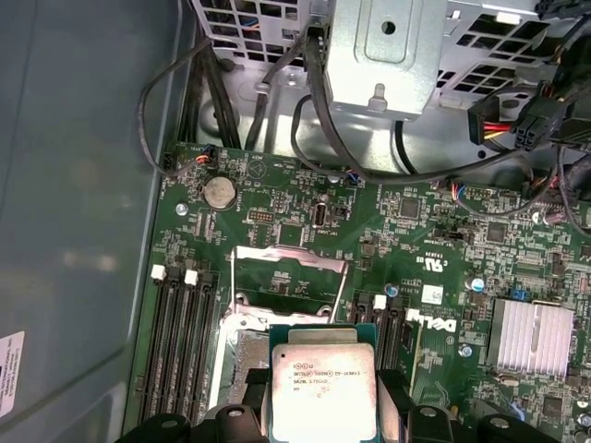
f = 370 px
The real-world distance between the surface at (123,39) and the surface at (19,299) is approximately 12 cm.
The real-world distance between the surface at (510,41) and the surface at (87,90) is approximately 20 cm.
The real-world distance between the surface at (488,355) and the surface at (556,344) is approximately 4 cm.
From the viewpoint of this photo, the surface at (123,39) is 17 cm away.
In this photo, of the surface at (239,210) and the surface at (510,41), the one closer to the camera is the surface at (510,41).
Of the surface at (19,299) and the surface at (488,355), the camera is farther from the surface at (488,355).
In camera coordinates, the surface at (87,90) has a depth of 15 cm.
